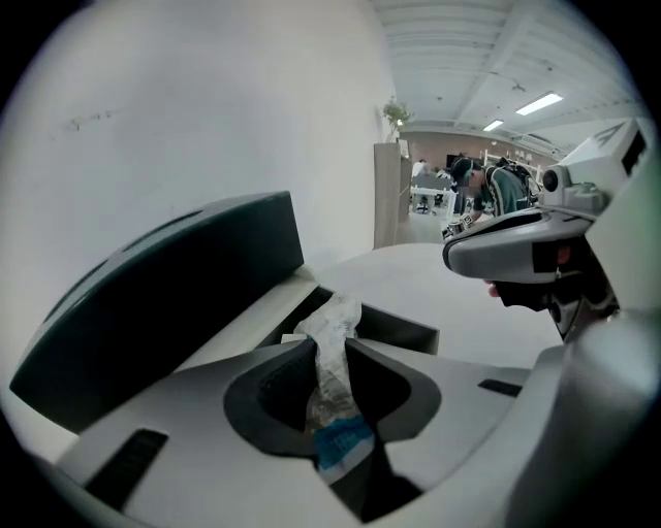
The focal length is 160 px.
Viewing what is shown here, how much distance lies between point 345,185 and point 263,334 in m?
0.536

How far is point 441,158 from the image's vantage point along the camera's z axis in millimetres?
3864

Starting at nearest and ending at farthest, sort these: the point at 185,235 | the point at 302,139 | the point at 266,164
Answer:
the point at 185,235 < the point at 266,164 < the point at 302,139

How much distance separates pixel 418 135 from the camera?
3.799 metres

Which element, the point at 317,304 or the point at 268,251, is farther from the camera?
the point at 317,304

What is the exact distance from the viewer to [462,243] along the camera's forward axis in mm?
87

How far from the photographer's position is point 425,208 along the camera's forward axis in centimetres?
349.7

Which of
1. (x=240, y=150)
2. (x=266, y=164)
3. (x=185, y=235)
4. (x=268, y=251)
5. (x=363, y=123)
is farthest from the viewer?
(x=363, y=123)

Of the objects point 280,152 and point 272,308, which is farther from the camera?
point 280,152

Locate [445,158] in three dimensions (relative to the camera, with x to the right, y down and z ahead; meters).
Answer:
(3.769, -3.479, 3.805)

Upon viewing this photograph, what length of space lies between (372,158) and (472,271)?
815mm

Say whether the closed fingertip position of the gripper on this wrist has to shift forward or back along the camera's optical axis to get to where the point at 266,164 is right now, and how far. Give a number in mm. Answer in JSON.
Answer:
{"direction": "forward", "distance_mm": 134}

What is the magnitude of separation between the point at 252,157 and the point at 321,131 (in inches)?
9.35

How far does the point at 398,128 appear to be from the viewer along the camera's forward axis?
0.658 meters

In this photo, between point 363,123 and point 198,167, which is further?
point 363,123

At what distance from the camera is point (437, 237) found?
1043 mm

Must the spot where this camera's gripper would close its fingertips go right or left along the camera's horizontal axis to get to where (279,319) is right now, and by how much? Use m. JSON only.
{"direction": "left", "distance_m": 0.047}

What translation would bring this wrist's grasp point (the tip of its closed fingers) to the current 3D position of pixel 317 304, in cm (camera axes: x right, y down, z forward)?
(-2.1, -1.0, 5.4)

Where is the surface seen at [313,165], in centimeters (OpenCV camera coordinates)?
(-4.1, -24.7, 34.8)

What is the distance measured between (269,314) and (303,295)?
0.033 meters

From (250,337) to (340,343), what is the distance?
0.211 feet

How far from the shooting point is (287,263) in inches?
5.35

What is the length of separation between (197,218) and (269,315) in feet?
0.283

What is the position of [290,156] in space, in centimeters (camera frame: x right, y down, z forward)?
(-8.1, -22.7, 28.3)

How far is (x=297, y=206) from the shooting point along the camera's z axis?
0.339m

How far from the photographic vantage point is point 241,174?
210 millimetres

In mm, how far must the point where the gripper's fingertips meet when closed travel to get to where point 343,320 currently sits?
13
